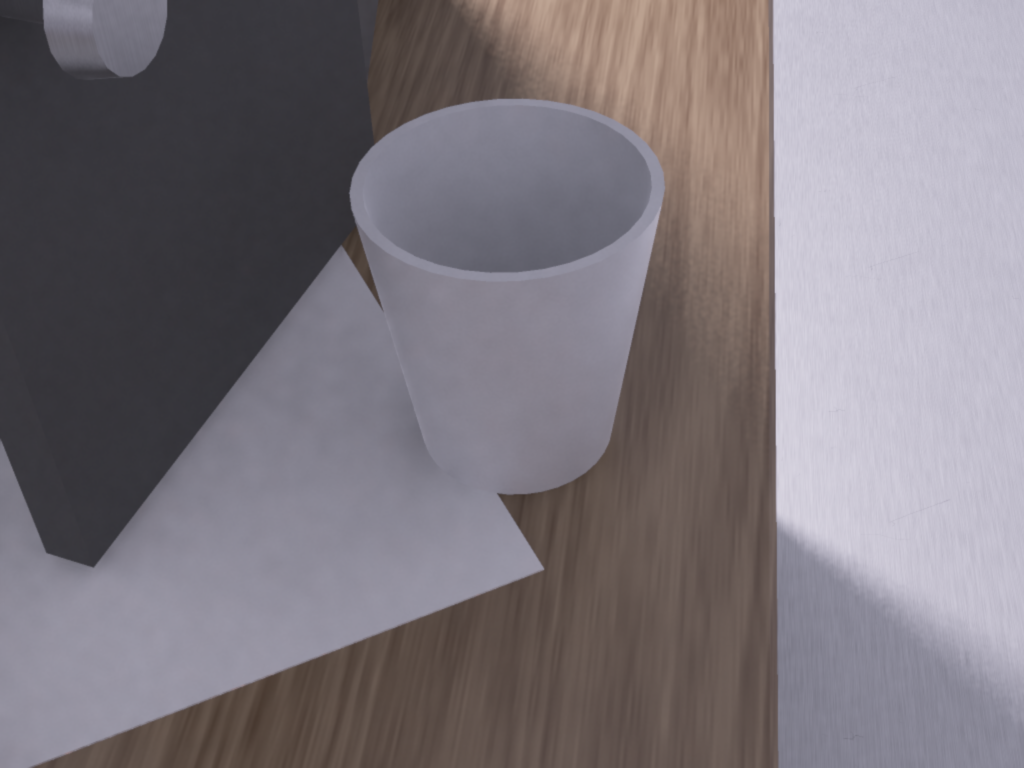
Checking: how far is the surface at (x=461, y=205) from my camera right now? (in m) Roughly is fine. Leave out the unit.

0.36

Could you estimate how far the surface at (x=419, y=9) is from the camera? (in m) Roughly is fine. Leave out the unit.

0.55

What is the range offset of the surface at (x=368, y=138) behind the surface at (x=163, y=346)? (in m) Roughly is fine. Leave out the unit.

0.09

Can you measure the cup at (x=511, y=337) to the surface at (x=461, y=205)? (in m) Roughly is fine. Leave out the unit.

0.06

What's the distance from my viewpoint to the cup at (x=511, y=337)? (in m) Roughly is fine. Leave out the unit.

0.31

